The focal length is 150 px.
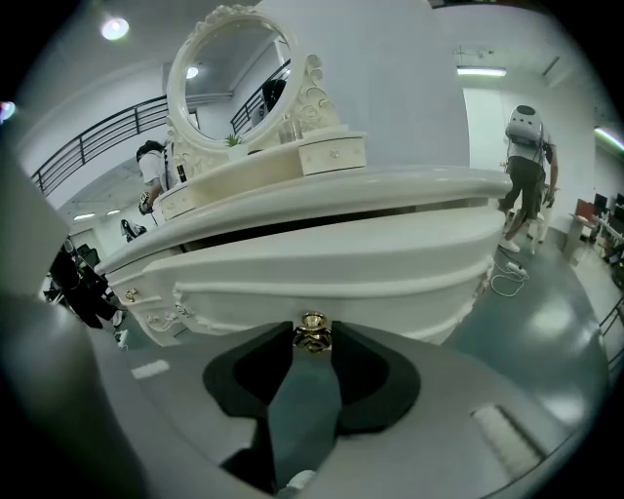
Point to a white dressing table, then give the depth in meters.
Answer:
(321, 190), 0.102 meters

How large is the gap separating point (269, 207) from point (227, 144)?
44.0cm

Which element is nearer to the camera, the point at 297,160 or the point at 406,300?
the point at 406,300

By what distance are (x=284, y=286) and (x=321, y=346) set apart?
52 millimetres

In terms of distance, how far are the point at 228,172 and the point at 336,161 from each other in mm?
318

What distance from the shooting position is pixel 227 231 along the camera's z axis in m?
0.133

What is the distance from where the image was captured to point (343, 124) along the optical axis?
39.4cm

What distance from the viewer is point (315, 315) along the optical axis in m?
0.103

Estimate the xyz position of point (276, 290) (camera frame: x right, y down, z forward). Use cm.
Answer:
(-2.5, 2.9, 9.9)

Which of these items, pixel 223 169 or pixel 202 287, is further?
pixel 223 169

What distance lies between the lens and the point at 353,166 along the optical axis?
0.349 metres

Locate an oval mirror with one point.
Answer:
(229, 78)

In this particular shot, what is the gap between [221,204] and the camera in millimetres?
123

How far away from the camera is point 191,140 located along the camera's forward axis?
37.9 cm

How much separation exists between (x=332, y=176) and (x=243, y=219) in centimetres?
8.3

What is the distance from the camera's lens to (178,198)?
1.267ft

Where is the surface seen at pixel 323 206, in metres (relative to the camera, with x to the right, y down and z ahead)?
(0.008, -0.032, 0.107)

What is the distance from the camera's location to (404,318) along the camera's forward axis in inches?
4.00

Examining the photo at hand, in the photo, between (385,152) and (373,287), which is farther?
(385,152)
